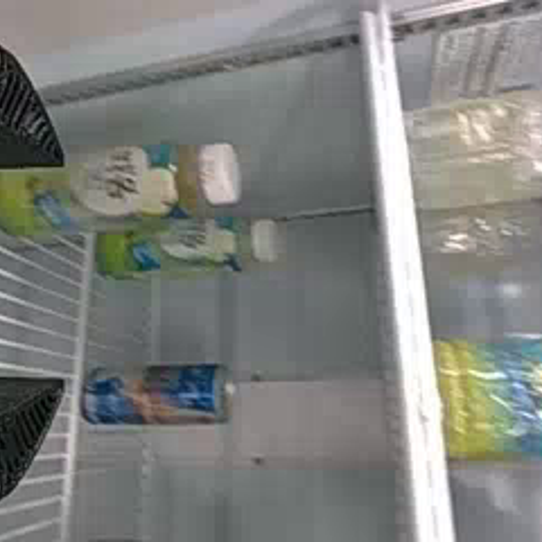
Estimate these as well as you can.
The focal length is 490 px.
Prompt: Teleop here, how wide is the can at (159, 394) so I can set the jaws? (in centimetres) No need to be exact. Say it as you would aloud.
Response: five centimetres

Prompt: Compute the real length of the can at (159, 394). (in centimetres) No need to be exact. Say it as you would aloud.
Response: thirteen centimetres

Prompt: What's the camera's distance to the can at (159, 394)? (in centimetres) No need to be exact. Say it as you would aloud.
Response: forty-two centimetres

